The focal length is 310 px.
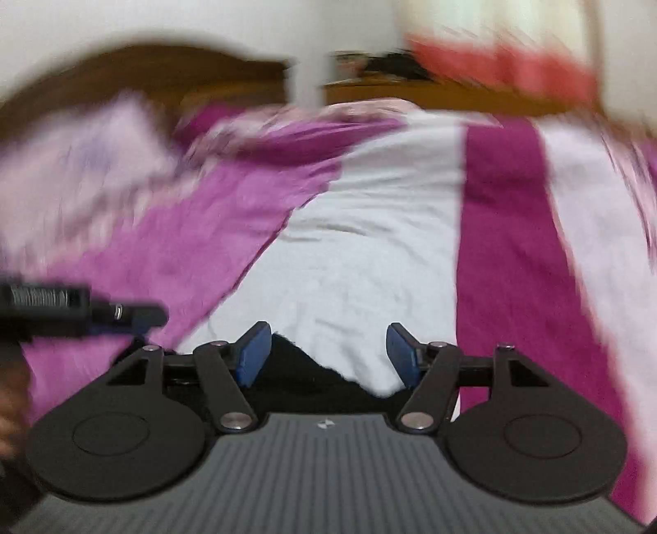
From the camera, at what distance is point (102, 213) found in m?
0.688

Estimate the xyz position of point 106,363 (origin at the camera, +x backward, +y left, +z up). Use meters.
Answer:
(-0.272, 0.259, -0.119)

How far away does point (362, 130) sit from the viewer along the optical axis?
780mm

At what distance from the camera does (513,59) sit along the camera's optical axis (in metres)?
1.780

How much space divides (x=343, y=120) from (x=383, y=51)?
80.11 inches

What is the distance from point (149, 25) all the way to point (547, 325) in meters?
1.791

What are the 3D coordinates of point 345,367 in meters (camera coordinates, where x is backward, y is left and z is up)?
(-0.278, -0.015, -0.101)

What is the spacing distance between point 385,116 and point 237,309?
67.3 cm

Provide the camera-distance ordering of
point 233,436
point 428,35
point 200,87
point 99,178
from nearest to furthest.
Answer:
point 233,436
point 99,178
point 200,87
point 428,35

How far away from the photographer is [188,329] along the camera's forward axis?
332 millimetres

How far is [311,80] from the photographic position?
2.198m

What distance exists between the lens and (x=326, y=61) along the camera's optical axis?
2.311 meters

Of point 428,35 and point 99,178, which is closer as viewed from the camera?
point 99,178

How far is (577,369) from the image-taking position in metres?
0.234

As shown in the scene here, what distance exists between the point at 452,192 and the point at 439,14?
249.4 cm

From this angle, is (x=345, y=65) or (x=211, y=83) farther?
(x=345, y=65)

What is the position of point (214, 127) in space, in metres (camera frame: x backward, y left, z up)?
(-1.072, 0.456, 0.521)

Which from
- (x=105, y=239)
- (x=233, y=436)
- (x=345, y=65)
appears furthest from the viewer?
(x=345, y=65)

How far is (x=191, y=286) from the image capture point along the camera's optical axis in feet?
1.346

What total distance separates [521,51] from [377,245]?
8.370ft

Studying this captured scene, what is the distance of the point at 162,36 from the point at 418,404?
1728 millimetres

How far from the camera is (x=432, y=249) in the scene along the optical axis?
46.0 centimetres
